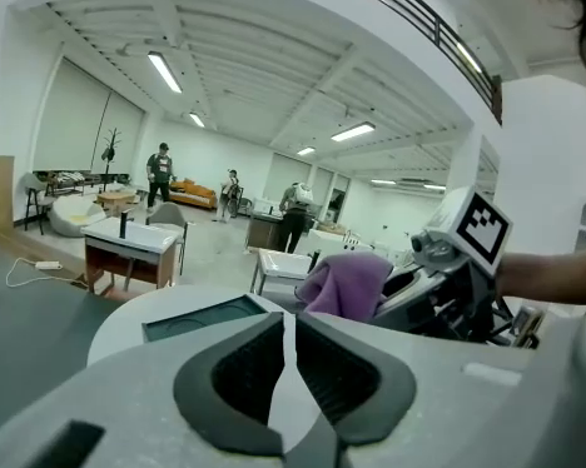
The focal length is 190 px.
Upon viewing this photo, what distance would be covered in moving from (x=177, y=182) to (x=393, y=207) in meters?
6.10

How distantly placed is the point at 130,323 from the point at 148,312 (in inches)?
2.18

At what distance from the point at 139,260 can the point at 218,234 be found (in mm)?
2591

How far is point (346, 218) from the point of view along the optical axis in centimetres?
504.4

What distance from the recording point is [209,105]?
144.61 inches

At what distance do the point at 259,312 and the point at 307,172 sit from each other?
490.7 centimetres

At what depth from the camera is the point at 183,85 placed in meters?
2.81

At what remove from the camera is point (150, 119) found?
393.6 centimetres

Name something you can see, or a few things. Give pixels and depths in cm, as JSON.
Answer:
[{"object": "box", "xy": [204, 314], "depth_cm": 36.1}, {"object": "cloth", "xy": [344, 282], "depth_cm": 17.4}]

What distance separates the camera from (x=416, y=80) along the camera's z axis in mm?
1493

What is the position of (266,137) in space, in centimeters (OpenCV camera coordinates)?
(-73.8, -264.8, 475.4)

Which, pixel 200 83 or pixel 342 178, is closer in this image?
pixel 200 83

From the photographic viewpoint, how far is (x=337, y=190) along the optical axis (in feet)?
16.26

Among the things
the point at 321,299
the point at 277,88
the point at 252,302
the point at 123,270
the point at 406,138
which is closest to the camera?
the point at 321,299

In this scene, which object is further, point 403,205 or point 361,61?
point 403,205

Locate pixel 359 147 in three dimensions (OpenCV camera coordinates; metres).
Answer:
(1.629, -2.096, 4.164)

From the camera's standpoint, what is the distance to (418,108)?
196.6 centimetres

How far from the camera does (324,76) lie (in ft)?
6.28
